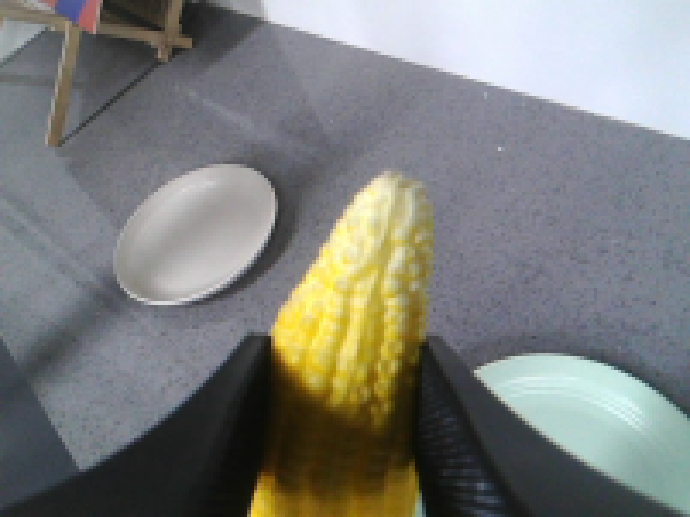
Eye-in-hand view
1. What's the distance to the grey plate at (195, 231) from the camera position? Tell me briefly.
About 24.2 inches from the camera.
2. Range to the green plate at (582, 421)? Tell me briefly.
It's about 14.7 inches away.
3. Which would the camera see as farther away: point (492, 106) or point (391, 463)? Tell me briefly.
That's point (492, 106).
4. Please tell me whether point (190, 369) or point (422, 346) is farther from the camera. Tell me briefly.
Probably point (190, 369).
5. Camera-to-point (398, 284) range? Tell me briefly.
Maybe 4.1 inches.
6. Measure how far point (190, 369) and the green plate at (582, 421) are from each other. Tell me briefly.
Just about 13.4 inches.
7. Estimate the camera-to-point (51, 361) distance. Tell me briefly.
Estimated at 22.5 inches.
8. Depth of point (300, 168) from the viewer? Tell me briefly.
25.1 inches.
